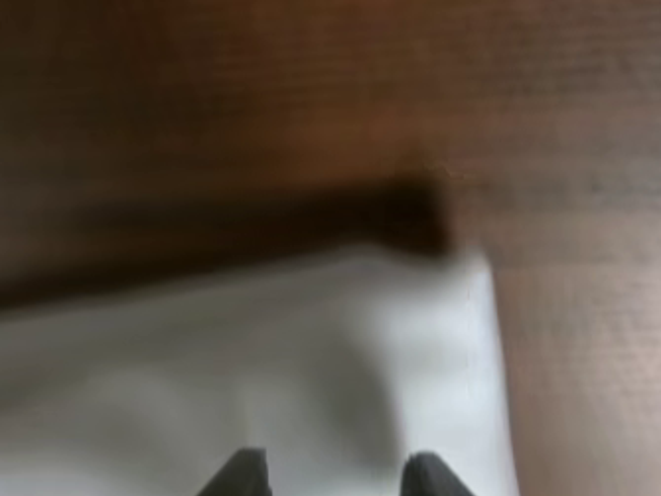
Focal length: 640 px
Query: How far off is the white cloth at pixel x=103, y=408 from whoever took this picture? A rough figure will do.
Result: 14 centimetres
Query: does pixel x=135, y=14 sit further than 20 centimetres away from the lens
Result: No
Query: Not the pixel distance, the real one: how far is pixel x=371, y=489 from pixel x=306, y=218? A rough figure will do.
Result: 7 centimetres
